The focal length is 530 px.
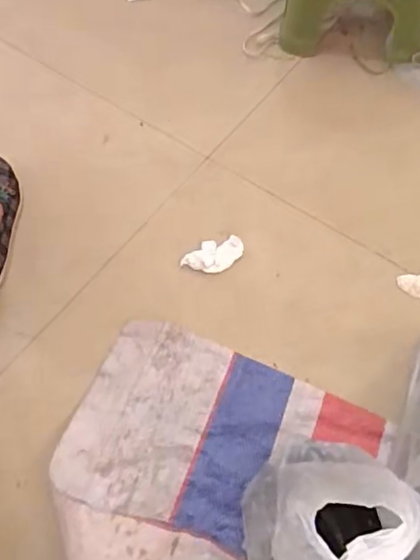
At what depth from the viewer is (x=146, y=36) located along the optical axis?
3.359 ft

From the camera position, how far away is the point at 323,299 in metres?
0.735

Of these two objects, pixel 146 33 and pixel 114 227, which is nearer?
pixel 114 227

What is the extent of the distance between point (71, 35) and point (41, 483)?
0.860 meters

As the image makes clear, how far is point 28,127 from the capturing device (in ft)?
3.043

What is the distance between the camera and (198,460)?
0.649 m

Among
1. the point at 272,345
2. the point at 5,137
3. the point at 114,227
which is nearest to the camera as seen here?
the point at 272,345

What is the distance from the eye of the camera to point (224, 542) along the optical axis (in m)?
0.604

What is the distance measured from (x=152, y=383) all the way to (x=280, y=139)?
0.441 metres

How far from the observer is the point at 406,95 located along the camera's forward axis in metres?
0.865

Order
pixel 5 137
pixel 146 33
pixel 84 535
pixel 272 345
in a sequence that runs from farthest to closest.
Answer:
pixel 146 33, pixel 5 137, pixel 272 345, pixel 84 535

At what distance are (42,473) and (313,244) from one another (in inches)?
17.83

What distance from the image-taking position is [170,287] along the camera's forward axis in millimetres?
753

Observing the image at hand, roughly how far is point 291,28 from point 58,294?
0.636m

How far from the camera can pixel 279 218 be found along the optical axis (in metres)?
0.790

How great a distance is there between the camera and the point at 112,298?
753 mm

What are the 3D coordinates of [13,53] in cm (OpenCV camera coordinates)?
(-37.3, -43.2, 99.4)

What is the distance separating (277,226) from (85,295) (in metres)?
0.292

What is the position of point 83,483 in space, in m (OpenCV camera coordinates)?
(-0.141, 0.227, 0.643)

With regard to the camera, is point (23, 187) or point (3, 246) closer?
point (3, 246)

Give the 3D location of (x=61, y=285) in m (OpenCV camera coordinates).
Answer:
(-0.208, 0.004, 0.774)

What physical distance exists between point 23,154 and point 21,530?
0.571m

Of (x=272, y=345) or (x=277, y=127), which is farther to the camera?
(x=277, y=127)
